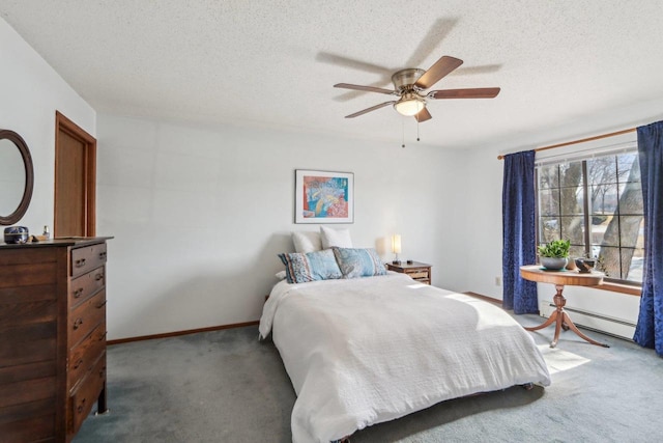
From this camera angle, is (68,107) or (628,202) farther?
(628,202)

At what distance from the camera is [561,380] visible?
94.8 inches

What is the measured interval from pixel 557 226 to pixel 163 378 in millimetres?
4636

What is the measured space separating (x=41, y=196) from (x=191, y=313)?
188cm

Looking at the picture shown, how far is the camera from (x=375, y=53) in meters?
2.11

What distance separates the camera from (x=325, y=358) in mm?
1819

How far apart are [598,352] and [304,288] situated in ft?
9.25

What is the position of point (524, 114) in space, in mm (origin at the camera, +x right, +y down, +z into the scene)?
(2088, -1153, 3350)

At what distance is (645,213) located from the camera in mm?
3020

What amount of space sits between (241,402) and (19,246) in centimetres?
160

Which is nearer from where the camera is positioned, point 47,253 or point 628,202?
point 47,253

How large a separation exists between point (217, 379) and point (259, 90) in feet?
8.03

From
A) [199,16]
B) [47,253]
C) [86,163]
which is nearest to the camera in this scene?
[47,253]

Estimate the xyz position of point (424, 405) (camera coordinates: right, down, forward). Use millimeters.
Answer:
(558, 1104, 1866)

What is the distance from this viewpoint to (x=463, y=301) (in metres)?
2.50

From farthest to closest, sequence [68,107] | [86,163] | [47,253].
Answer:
1. [86,163]
2. [68,107]
3. [47,253]

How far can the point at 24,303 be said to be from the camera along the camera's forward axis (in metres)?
1.41

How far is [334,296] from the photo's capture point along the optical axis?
273 cm

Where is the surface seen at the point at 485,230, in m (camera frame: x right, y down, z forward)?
(2.36, 0.14, 4.75)

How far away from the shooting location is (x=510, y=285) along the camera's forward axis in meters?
4.20

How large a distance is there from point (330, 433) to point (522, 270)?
2.83m

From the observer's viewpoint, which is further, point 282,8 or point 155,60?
point 155,60

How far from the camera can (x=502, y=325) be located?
224 cm
